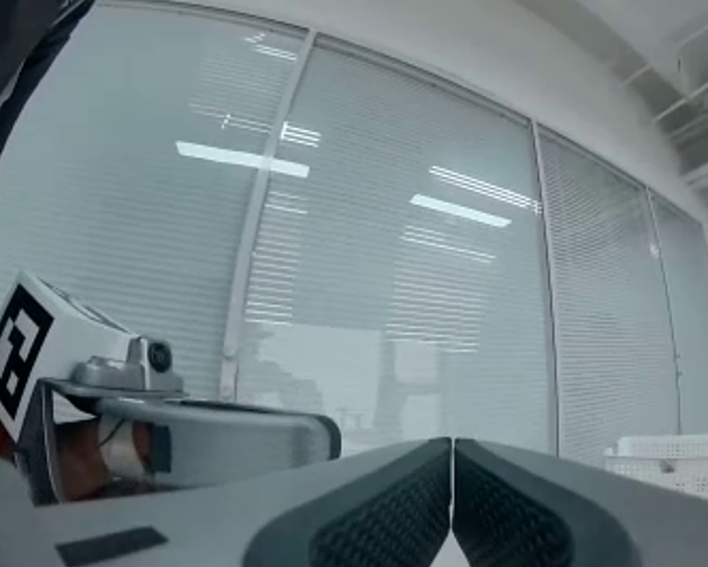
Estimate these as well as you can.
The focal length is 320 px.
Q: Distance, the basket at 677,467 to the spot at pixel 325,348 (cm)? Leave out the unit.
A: 98.9
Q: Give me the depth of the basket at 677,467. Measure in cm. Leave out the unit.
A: 44.9
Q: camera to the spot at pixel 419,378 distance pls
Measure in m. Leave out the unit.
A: 0.952
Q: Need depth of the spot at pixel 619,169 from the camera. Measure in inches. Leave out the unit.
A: 58.2
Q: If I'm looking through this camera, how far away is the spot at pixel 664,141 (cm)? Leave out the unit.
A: 183.0
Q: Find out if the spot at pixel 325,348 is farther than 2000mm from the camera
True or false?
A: false
